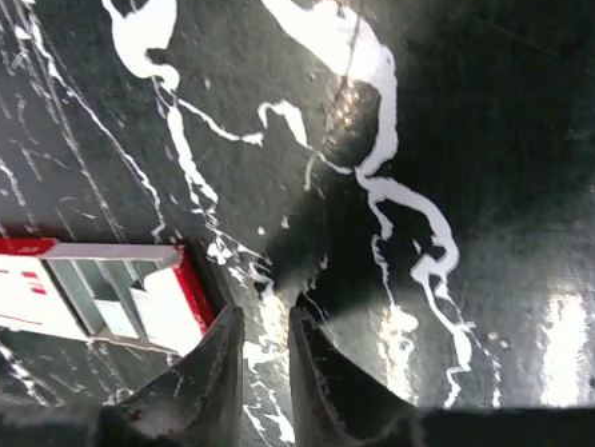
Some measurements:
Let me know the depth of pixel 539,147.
Pixel 539,147 sits about 0.097 meters away.

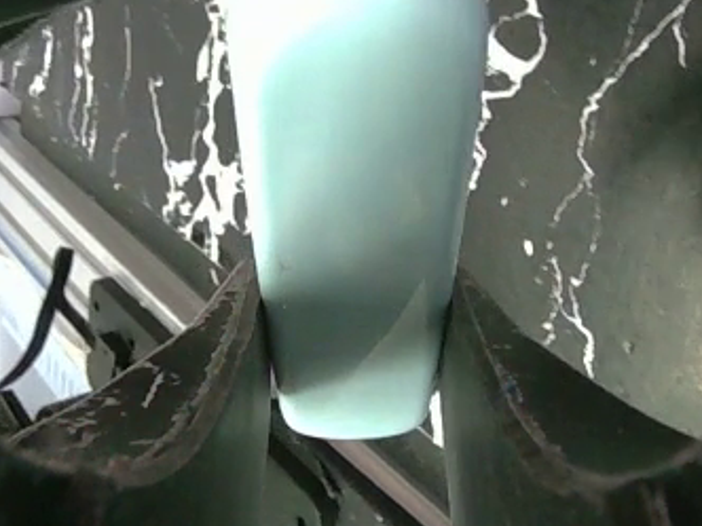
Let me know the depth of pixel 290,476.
Pixel 290,476 sits about 0.339 meters away.

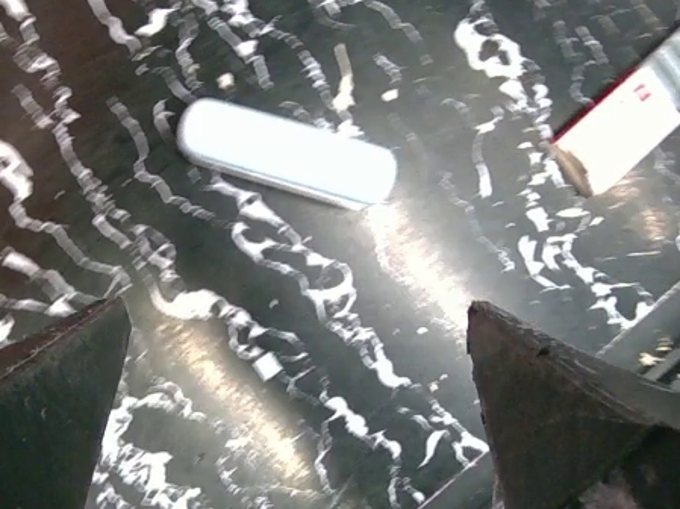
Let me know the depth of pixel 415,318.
Pixel 415,318 sits about 0.340 meters away.

